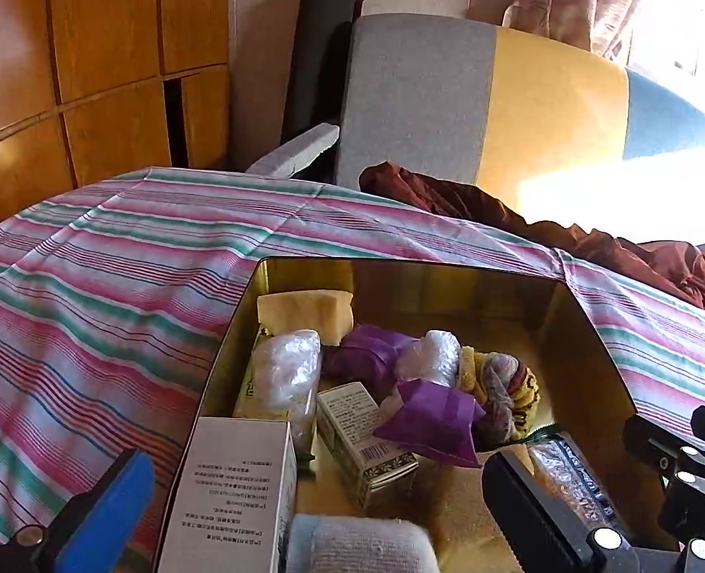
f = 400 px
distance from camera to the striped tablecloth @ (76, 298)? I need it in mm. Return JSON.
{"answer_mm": 344}
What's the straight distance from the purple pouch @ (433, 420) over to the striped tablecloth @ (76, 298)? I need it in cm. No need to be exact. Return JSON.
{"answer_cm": 37}
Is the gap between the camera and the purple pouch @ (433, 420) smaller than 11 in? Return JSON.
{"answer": true}
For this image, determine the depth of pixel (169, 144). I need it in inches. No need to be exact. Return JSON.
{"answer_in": 42}
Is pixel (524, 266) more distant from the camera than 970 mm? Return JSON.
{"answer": false}
